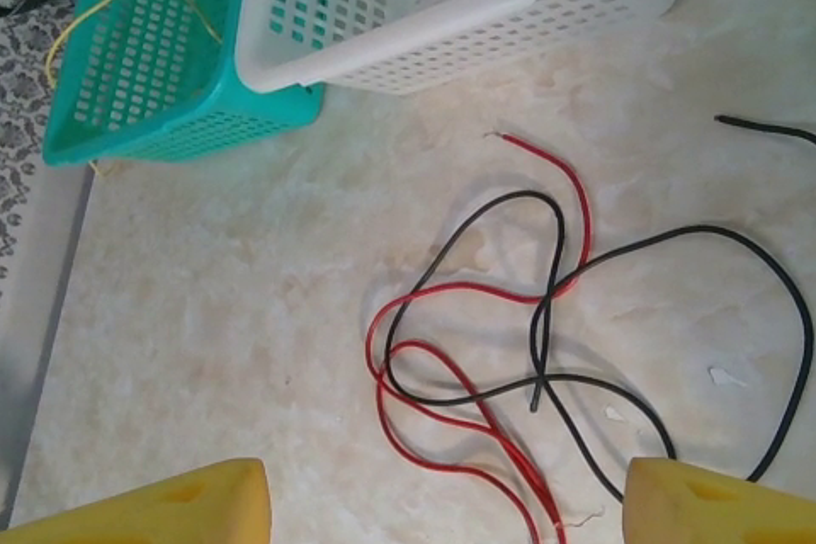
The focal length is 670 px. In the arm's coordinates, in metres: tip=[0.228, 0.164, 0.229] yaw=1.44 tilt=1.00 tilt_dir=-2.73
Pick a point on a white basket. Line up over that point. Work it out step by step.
White basket: pixel (345, 2)
Where the gripper would land: (798, 484)
Error right in the image ≈ -0.208 m
Error up in the image ≈ 0.297 m
Image right, in the arm's axes = (cos(yaw), sin(yaw)) = (cos(1.44), sin(1.44)) = (0.130, 0.991)
Image up, in the arm's axes = (-sin(yaw), cos(yaw)) = (-0.991, 0.130)
Move = error right × image right + error up × image up = -0.208 × (0.130, 0.991) + 0.297 × (-0.991, 0.130) = (-0.321, -0.168) m
Goal = tip + move = (0.228, 0.164) + (-0.321, -0.168) = (-0.093, -0.004) m
Length of the move = √((-0.321)² + (-0.168)²) = 0.362 m
Lined up already (within 0.02 m)? 0.362 ≥ 0.02, so no
